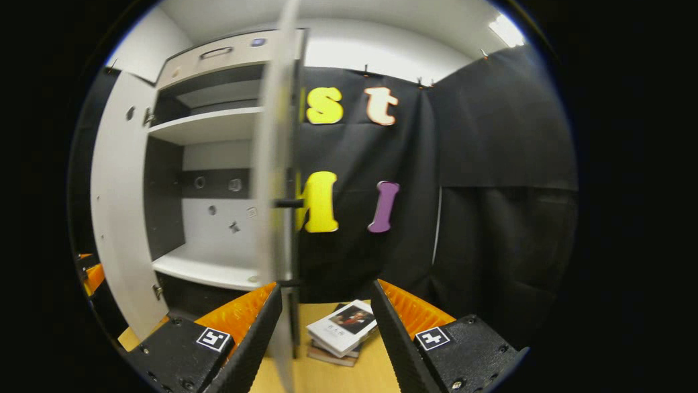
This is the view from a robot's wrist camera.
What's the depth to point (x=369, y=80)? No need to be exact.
That's 101 centimetres.
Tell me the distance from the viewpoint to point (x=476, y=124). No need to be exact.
I'd estimate 80 centimetres.
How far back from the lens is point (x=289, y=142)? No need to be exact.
About 40 centimetres.
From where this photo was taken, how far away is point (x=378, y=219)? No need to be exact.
Approximately 105 centimetres.
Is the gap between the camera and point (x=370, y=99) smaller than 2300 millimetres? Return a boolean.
true
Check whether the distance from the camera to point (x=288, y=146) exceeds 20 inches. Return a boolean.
false
